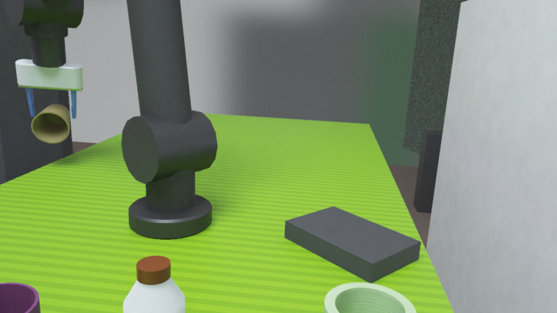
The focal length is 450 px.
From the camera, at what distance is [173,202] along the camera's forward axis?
0.742 metres

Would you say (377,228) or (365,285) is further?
(377,228)

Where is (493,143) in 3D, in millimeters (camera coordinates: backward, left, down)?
(-1290, -623, -39)

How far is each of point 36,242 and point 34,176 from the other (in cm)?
37.2

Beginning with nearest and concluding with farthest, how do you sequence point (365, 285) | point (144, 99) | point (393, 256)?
point (365, 285) → point (393, 256) → point (144, 99)

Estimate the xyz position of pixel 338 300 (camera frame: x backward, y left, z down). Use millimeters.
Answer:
(-509, -69, 164)

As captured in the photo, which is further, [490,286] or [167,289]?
[490,286]

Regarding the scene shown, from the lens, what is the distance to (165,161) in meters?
0.694

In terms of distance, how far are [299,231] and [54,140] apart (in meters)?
0.668

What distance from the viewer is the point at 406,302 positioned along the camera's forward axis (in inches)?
19.52

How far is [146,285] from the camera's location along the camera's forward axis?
1.283ft

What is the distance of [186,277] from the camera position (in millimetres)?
619

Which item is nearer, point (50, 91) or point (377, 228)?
point (377, 228)

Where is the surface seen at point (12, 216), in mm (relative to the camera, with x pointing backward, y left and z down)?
(-791, 473, 106)

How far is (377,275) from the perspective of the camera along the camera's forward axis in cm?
62.8

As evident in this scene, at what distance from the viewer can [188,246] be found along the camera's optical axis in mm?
710

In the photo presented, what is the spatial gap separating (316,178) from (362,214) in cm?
23.7

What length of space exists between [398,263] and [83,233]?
0.506 m

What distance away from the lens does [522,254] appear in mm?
1059

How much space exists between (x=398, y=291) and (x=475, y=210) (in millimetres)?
912

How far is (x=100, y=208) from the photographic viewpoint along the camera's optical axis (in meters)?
0.846

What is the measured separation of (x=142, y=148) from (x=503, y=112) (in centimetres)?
99.7

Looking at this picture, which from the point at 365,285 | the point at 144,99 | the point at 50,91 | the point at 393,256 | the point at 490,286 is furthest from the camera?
the point at 50,91
